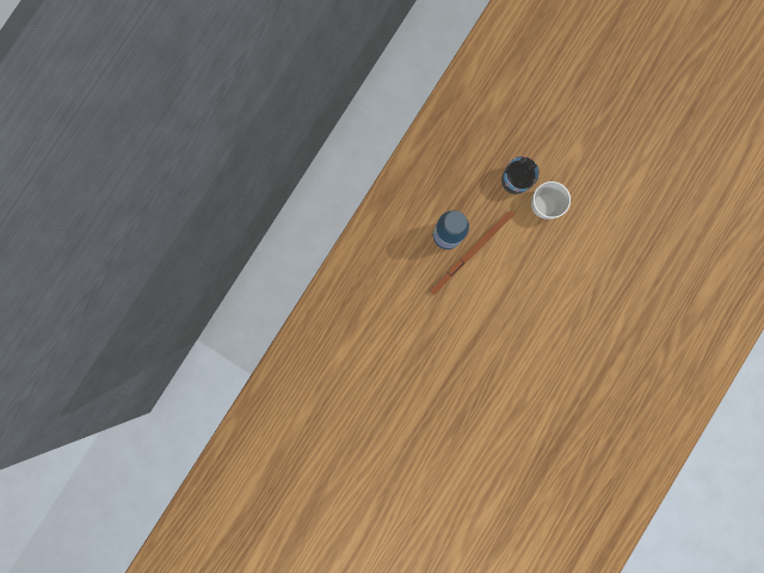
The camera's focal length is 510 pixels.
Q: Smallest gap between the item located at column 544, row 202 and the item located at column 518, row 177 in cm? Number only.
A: 0.7
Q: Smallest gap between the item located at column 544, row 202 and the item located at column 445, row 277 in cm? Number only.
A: 2.6
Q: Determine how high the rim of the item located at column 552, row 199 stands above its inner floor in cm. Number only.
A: 3.7
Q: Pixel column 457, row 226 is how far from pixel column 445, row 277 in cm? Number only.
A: 11.5
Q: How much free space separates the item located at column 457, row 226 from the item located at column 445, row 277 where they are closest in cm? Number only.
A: 1.8
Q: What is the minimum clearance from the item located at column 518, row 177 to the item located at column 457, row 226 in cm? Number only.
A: 8.8
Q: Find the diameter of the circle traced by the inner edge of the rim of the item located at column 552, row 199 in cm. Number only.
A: 5.1
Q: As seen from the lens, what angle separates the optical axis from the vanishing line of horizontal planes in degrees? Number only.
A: 86
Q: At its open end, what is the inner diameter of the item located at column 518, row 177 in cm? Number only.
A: 4.7
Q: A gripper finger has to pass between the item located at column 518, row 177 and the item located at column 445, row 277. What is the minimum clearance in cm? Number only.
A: 2.4
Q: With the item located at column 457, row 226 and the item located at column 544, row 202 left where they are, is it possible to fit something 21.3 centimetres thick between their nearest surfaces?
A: No.
